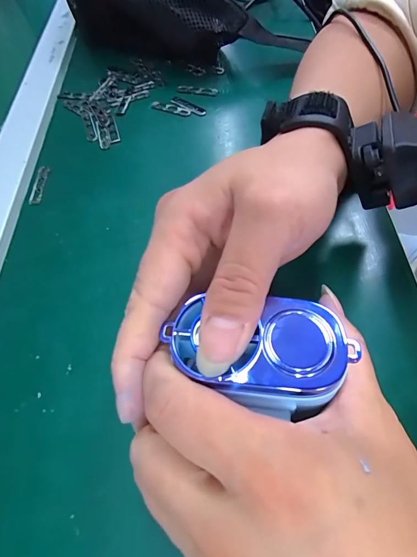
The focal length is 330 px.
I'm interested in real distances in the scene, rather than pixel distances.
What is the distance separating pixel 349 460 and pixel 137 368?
7.7 centimetres

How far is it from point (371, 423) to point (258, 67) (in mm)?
355

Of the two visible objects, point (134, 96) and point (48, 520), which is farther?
point (134, 96)

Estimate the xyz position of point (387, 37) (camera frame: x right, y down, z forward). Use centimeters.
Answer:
(13.0, -17.6, 21.6)

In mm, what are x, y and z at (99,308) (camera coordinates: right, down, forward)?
(-75, 19, 237)

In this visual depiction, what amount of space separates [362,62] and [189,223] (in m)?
0.199

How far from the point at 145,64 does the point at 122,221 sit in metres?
0.217

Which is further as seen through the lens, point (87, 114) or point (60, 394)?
point (87, 114)

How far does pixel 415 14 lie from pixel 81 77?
333mm

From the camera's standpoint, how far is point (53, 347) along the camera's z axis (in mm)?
226

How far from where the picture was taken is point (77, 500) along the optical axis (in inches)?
7.28

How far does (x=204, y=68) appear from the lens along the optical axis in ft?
1.124

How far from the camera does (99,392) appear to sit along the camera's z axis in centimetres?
21.0

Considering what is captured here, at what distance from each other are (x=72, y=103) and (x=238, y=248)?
0.326 m

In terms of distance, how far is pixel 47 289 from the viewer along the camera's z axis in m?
0.244

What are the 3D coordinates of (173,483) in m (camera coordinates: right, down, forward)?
(-0.011, 0.065, 0.111)

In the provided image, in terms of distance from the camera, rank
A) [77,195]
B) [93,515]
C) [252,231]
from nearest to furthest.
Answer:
[252,231]
[93,515]
[77,195]

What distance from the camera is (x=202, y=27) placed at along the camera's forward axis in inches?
12.00

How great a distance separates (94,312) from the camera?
23.6 cm

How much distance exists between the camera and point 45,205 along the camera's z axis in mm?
283

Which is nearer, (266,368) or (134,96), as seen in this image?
(266,368)

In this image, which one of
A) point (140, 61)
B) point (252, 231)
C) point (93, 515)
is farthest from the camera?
point (140, 61)

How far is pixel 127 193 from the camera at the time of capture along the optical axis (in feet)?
0.927
